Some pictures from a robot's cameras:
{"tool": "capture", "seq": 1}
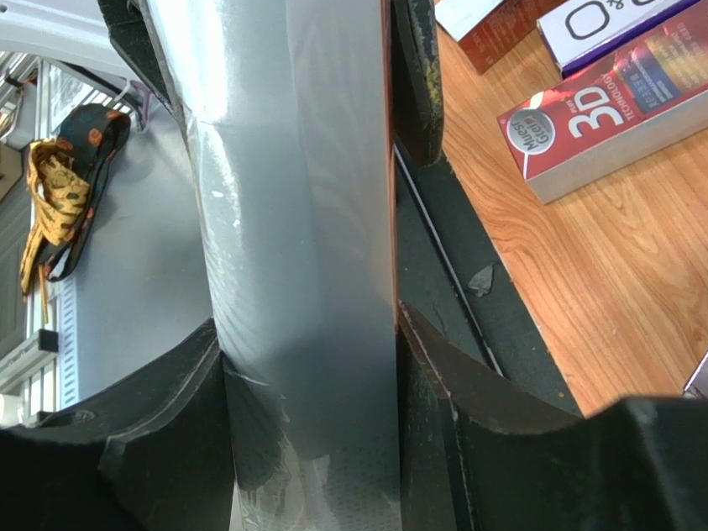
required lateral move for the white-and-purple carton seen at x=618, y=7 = right
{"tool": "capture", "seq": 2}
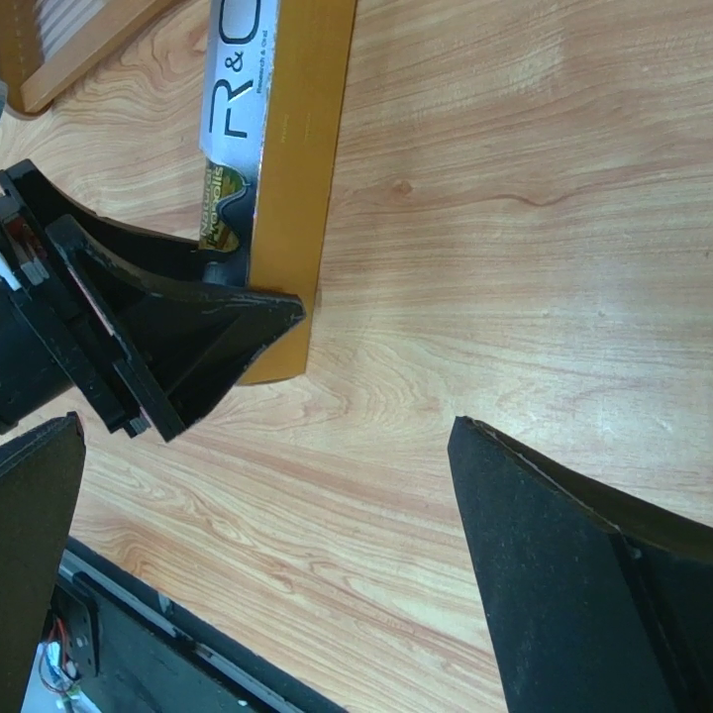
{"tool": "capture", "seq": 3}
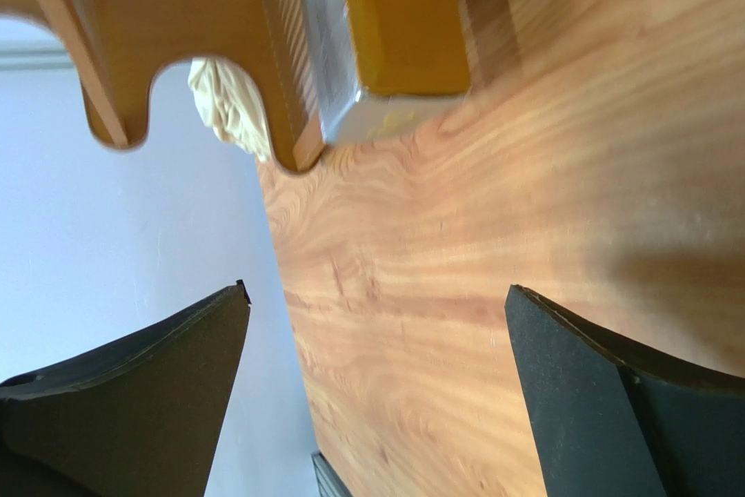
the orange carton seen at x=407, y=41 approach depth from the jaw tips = 53 mm
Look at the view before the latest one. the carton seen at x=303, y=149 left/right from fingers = 16 mm right
